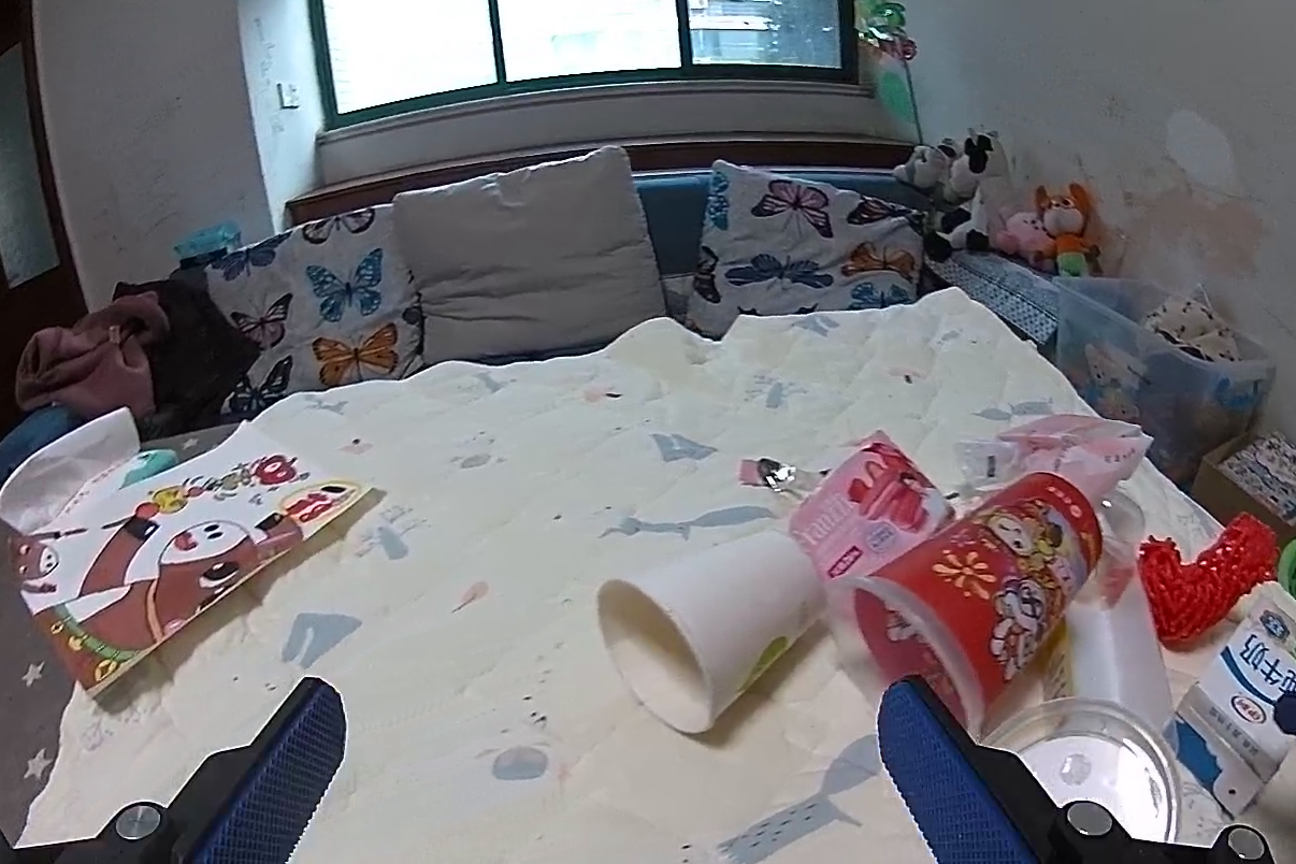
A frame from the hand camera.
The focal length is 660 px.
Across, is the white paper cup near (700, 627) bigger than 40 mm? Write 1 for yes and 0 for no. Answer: 1
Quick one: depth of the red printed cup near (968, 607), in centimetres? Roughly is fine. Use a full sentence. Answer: Seen from the camera, the red printed cup near (968, 607) lies at a depth of 21 cm.
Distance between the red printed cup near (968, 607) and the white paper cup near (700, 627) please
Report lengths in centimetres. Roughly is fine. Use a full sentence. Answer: The direct distance between the red printed cup near (968, 607) and the white paper cup near (700, 627) works out to 10 cm.
